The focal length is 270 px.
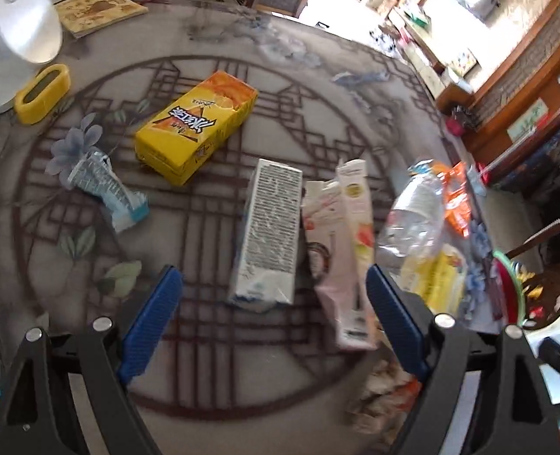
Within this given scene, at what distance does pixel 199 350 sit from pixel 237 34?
1.494ft

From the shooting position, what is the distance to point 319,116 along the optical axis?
336mm

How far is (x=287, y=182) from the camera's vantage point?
20.9 centimetres

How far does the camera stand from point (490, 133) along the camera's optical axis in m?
1.77

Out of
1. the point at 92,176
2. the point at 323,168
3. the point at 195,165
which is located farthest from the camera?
the point at 323,168

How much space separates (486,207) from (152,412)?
2441mm

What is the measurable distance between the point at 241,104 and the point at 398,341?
24.8 centimetres

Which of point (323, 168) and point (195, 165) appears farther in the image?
point (323, 168)

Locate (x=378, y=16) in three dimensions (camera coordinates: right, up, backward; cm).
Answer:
(156.9, 319.2, -302.0)

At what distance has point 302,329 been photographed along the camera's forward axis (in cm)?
22.1

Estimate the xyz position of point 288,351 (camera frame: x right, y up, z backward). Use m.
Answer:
(0.007, -0.104, -0.209)

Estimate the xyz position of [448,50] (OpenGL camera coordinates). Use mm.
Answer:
(2011, 1978, -2185)

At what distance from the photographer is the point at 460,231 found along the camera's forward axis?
13.29 inches

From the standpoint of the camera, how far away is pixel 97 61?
257mm

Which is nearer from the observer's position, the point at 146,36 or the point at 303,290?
the point at 303,290

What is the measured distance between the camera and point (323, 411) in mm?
194

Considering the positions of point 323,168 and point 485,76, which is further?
point 485,76

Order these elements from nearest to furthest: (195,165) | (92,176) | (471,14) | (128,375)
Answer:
1. (128,375)
2. (92,176)
3. (195,165)
4. (471,14)

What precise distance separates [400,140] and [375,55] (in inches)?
11.53

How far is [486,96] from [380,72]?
235.0 centimetres

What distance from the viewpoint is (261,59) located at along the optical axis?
35.4cm

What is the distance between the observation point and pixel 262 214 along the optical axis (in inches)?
7.52

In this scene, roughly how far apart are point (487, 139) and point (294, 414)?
2643 millimetres
